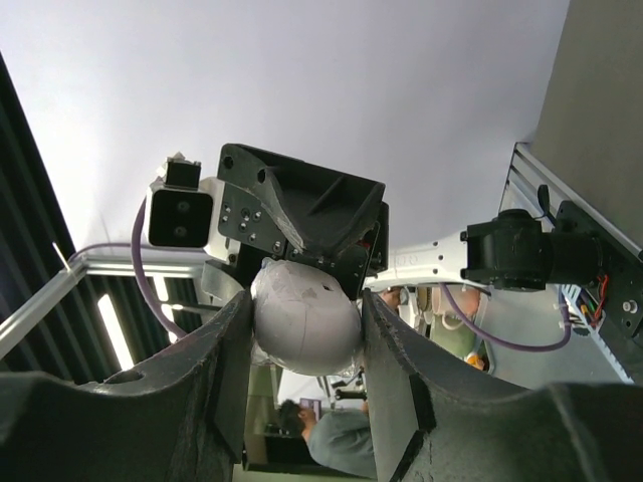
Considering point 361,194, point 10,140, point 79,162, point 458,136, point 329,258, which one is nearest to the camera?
point 329,258

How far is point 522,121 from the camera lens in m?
0.678

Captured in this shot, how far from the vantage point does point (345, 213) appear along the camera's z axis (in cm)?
19.4

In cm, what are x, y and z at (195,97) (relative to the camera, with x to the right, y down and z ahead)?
(-22.3, -26.0, 69.4)

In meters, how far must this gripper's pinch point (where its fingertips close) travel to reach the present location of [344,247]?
0.024

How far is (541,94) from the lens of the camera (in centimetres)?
65.2

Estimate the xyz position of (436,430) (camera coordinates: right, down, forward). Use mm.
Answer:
(19, 30, 64)

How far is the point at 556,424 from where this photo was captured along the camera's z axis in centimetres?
3.8

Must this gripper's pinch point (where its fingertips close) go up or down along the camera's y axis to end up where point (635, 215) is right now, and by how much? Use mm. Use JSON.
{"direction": "up", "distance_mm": 51}

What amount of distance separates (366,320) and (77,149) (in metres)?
0.831

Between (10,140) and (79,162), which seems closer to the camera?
(79,162)

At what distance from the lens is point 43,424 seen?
0.037 m

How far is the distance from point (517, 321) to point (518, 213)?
311 millimetres

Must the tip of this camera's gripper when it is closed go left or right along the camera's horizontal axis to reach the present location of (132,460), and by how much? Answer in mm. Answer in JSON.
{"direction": "left", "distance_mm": 23}

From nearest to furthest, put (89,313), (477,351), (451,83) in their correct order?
(451,83) → (477,351) → (89,313)

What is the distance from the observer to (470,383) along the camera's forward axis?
67 mm

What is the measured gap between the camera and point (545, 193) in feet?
1.756

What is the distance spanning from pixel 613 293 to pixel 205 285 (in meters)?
0.428

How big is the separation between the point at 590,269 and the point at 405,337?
444 mm

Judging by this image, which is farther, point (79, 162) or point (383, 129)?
point (79, 162)

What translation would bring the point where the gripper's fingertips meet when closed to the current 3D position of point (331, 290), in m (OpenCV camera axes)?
(0.007, -0.003, -0.002)

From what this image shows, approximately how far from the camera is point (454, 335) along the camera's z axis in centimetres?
88.3

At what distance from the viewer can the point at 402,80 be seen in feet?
2.164

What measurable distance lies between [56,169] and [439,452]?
0.941 metres

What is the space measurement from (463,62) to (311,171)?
541mm

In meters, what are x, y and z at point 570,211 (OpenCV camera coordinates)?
(0.326, -0.043, 0.510)

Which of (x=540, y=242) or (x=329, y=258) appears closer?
(x=329, y=258)
